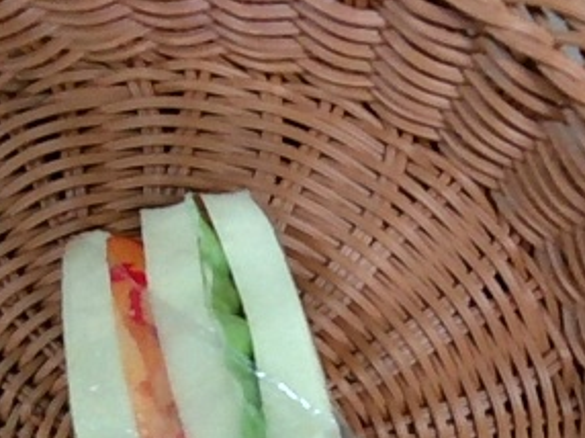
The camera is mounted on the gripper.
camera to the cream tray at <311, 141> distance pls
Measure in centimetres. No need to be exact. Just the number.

Not in frame

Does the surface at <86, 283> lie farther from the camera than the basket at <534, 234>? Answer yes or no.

No

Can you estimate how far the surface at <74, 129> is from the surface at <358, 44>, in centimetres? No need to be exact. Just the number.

8

